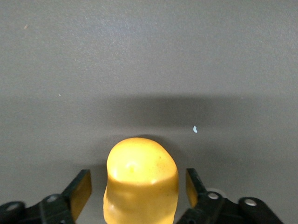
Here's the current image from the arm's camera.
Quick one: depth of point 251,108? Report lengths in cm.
16.8 cm from the camera.

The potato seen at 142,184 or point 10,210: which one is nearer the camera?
Point 10,210 is closer.

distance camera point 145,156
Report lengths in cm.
The depth is 13.6 cm.

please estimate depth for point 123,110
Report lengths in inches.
It's roughly 6.6 in from the lens.

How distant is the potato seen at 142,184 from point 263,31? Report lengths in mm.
approx 161 mm

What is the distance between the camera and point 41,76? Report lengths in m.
Maybe 0.160 m.

